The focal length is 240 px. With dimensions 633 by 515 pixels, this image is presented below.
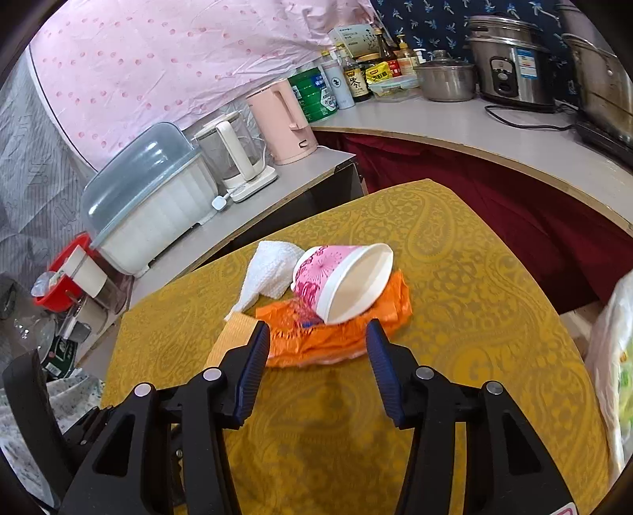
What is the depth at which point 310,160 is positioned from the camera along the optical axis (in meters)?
0.63

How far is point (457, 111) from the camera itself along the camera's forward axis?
42.7 cm

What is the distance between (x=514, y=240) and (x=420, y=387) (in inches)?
21.69

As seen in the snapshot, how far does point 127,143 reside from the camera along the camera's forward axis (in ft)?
1.71

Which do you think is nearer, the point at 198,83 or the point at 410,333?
the point at 410,333

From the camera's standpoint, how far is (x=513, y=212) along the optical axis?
15.25 inches

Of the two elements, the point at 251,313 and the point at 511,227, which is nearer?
the point at 251,313

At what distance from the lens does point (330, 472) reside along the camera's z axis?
0.445 feet

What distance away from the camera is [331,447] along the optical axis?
15.1 cm

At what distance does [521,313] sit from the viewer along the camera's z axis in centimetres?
15.8

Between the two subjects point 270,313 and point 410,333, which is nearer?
point 410,333

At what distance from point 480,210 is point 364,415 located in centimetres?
51.5

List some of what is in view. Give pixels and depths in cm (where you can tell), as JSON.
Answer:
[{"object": "orange bag", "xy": [336, 337], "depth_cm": 19.5}, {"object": "white plastic bag", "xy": [613, 356]}, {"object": "cup", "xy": [344, 281], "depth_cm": 19.5}, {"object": "towel", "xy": [269, 273], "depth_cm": 25.0}]

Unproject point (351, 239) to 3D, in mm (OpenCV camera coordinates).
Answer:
(41, -33, 302)

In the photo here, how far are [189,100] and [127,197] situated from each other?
14.50 inches

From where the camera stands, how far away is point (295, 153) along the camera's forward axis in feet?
2.14

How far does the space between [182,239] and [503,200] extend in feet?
2.60

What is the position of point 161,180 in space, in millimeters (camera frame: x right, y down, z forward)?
(-369, -202, 466)
